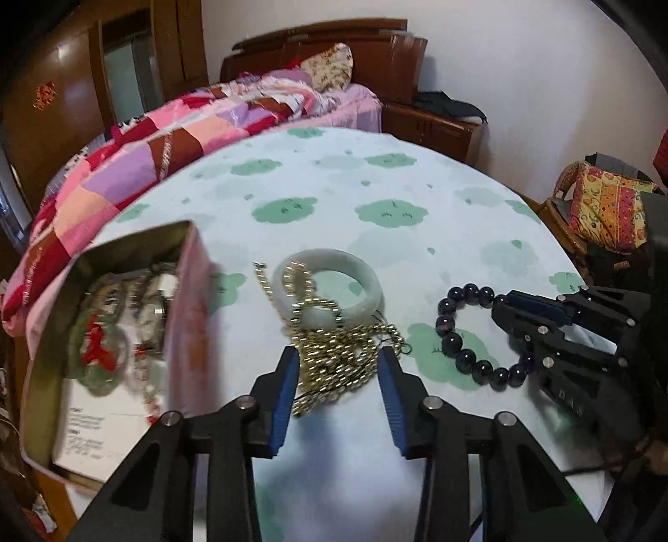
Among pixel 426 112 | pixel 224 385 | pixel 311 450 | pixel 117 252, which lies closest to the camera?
pixel 311 450

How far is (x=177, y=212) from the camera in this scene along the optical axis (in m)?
0.26

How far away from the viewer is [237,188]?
0.916 ft

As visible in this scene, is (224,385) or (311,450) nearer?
(311,450)

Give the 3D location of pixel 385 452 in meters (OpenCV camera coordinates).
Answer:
(0.026, 0.088, 0.116)

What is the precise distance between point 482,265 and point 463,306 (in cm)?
5.2

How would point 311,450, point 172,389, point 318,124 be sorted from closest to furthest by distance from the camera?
point 172,389, point 311,450, point 318,124

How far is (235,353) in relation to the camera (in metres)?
0.15

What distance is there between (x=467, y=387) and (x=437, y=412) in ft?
0.29

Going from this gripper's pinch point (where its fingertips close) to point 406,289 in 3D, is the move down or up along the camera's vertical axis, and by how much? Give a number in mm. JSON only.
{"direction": "up", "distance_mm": 33}

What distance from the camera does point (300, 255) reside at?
0.597 ft

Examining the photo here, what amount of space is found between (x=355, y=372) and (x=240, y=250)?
14.5cm

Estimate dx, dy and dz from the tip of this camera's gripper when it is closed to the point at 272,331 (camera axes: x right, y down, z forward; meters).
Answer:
(-0.042, -0.006, 0.034)

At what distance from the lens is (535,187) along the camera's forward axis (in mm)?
1209

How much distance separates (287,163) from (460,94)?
1550mm

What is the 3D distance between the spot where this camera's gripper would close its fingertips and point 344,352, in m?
0.01

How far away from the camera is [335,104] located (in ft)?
3.47

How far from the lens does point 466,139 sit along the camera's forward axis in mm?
1012

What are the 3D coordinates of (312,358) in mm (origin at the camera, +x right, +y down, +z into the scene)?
(-13, 39, 137)

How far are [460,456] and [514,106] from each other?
1.76 m

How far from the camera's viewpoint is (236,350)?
0.15 metres

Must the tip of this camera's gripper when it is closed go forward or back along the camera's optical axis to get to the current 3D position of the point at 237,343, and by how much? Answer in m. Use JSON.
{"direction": "forward", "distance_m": 0.028}

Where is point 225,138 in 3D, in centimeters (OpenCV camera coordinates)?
(-39.7, -53.1, 74.2)

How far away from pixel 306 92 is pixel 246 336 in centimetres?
122.2

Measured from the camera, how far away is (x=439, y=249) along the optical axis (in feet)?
0.69

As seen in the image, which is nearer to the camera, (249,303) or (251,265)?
(249,303)

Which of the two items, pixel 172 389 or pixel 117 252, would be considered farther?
pixel 117 252
